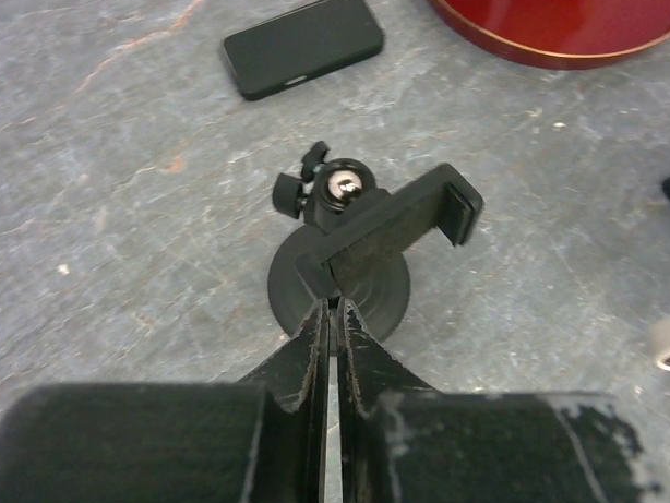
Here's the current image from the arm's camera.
Pixel (x=444, y=95) sits 40.0 centimetres from the camera.
A string stretched from pixel (x=662, y=408) to pixel (x=152, y=128) would measure 48.1 centimetres.
Seen from the camera, pixel (x=291, y=253) lies at a depth of 34.1 centimetres.
